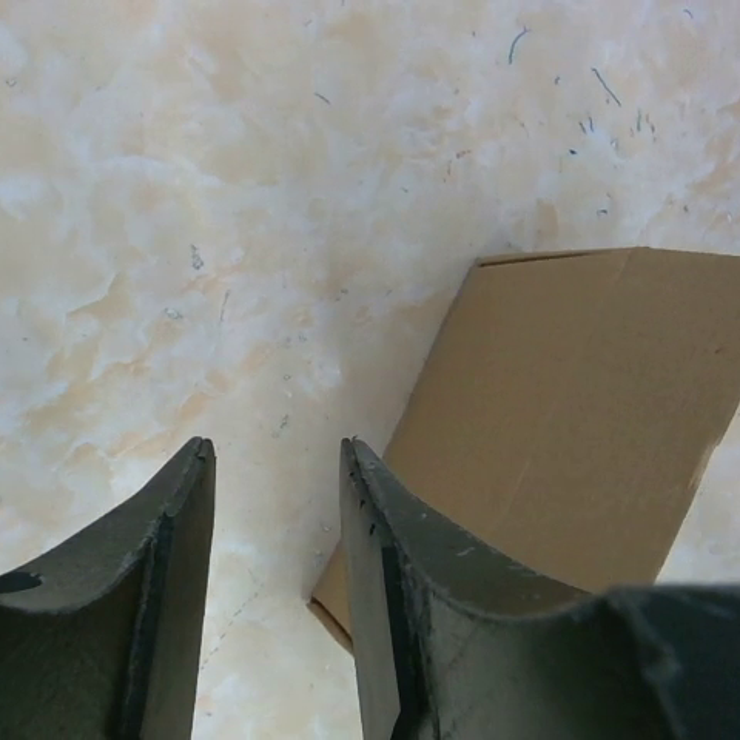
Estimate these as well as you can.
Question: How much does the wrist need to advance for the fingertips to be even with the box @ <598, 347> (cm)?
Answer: 7.2

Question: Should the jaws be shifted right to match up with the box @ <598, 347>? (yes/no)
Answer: yes

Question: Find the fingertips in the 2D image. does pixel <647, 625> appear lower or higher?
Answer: lower

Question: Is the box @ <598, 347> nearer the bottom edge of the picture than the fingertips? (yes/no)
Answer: no

